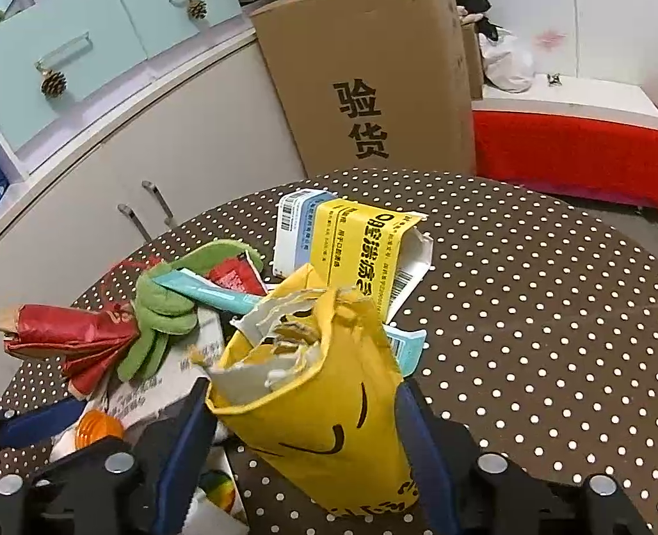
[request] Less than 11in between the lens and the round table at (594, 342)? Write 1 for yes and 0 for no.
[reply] 1
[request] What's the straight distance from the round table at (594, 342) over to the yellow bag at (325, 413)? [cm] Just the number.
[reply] 15.9
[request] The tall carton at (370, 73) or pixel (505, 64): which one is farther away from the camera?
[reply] pixel (505, 64)
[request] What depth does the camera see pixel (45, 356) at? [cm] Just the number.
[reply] 16.5
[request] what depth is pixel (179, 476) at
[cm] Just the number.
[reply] 7.3
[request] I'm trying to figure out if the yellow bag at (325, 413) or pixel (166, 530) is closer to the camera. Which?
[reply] pixel (166, 530)
